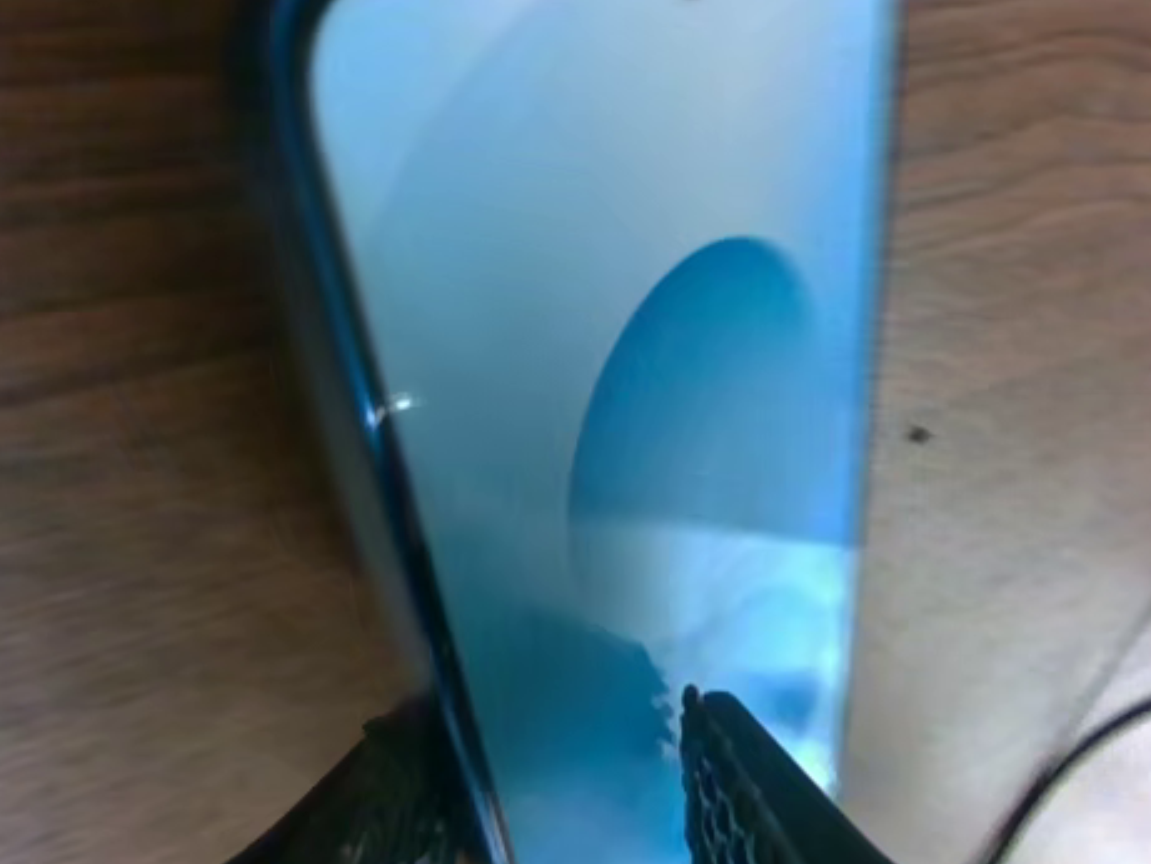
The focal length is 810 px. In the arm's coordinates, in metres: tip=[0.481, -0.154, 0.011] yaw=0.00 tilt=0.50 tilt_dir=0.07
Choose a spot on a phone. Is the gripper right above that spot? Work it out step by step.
Phone: pixel (575, 181)
Going straight down, the gripper lands at: (533, 662)
Offset right in the image ≈ 0.006 m
Offset up in the image ≈ 0.060 m
Image right, in the arm's axes = (cos(yaw), sin(yaw)) = (cos(0.00), sin(0.00)) = (1.000, 0.000)
Image up, in the arm's axes = (-sin(yaw), cos(yaw)) = (0.000, 1.000)
Move = offset right × image right + offset up × image up = 0.006 × (1.000, 0.000) + 0.060 × (0.000, 1.000) = (0.006, 0.060) m
Target = tip + move = (0.481, -0.154) + (0.006, 0.060) = (0.487, -0.094) m
Distance to move = √(0.006² + 0.060²) = 0.060 m
Lined up (within 0.02 m)? 0.060 ≥ 0.02, so no
